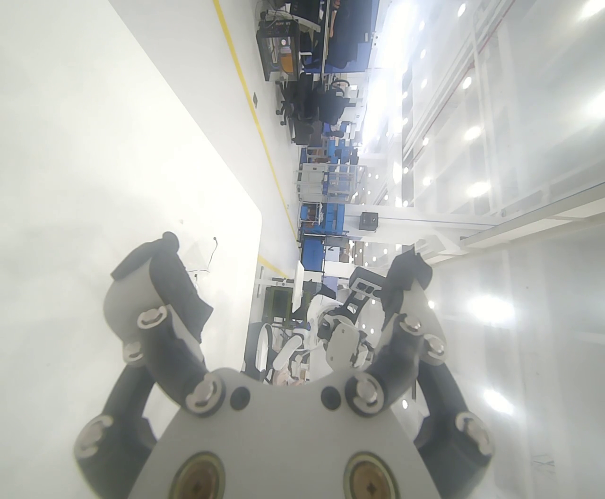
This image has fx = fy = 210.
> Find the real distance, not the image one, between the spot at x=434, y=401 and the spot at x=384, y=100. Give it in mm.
roughly 7298 mm
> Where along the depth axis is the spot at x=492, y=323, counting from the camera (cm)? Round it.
roughly 387 cm
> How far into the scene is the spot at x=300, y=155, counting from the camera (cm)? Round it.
roughly 603 cm
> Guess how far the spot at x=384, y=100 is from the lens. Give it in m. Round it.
roughly 5.65 m
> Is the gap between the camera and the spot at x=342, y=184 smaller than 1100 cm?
yes
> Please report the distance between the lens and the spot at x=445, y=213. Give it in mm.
roughly 5050 mm
